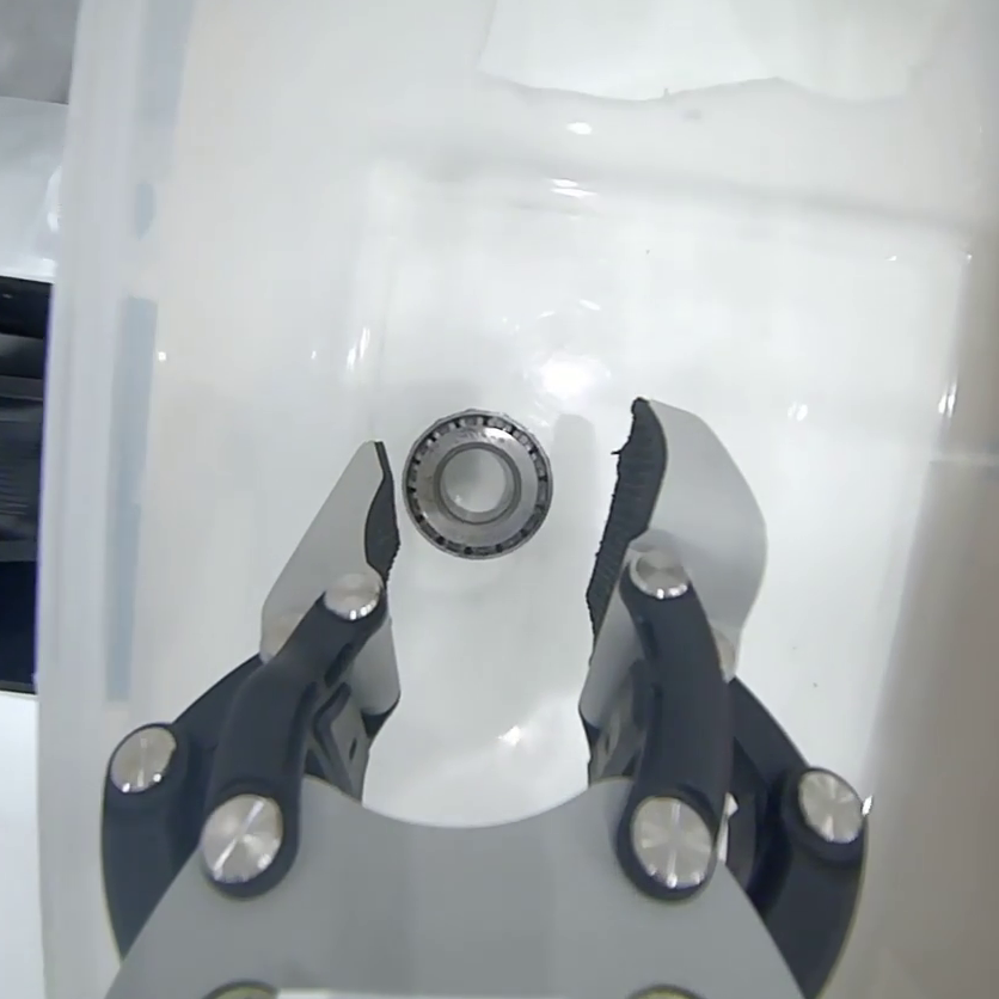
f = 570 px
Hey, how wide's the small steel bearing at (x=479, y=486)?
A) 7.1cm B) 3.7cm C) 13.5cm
B)
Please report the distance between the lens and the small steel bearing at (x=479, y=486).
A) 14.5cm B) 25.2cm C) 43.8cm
A)
